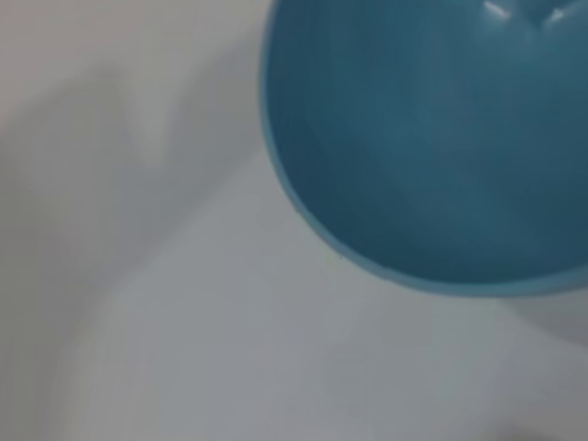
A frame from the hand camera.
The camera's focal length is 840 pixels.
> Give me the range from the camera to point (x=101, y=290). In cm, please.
36.0 cm.
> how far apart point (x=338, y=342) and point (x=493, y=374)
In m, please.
0.057 m.
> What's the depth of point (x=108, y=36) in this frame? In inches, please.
17.3 in.
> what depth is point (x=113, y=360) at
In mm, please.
339 mm.
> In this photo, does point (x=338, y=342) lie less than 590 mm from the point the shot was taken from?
Yes.
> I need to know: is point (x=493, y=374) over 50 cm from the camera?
No.
